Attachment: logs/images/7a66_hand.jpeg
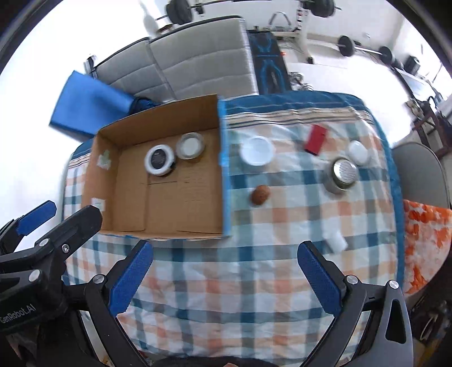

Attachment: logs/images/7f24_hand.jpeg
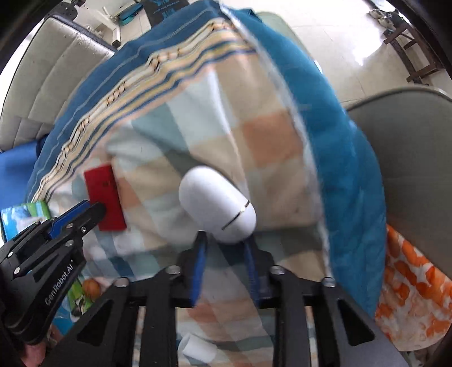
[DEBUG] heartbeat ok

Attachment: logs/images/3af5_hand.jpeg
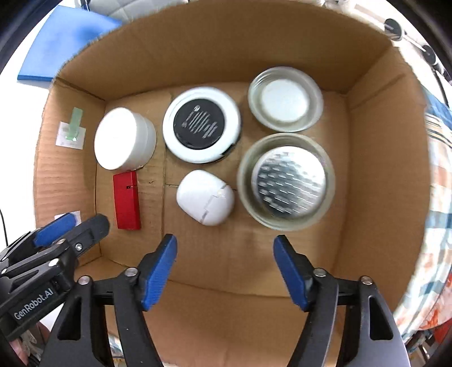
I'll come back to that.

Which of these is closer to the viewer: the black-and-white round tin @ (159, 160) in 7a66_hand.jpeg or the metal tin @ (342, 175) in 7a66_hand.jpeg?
The metal tin
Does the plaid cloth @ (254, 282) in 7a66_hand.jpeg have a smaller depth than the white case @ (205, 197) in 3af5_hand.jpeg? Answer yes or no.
No
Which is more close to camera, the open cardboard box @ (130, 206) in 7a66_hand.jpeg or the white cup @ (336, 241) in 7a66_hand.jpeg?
The white cup
